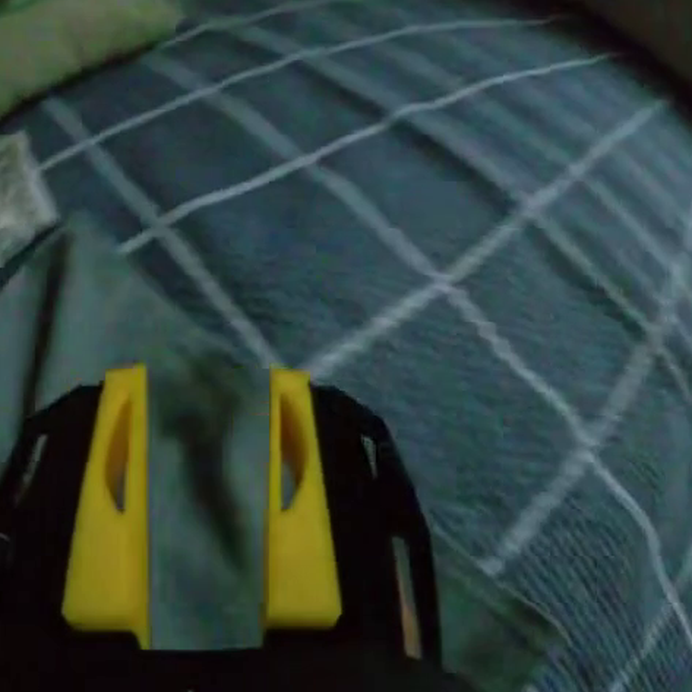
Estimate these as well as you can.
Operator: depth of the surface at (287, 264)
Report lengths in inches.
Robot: 12.5 inches
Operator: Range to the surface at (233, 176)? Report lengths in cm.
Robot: 34.5 centimetres
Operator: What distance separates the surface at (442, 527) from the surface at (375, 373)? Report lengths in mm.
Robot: 116 millimetres
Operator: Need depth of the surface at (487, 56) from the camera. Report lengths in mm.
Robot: 600 millimetres
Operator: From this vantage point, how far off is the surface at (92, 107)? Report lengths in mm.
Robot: 356 millimetres
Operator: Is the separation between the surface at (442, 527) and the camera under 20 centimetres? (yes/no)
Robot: no
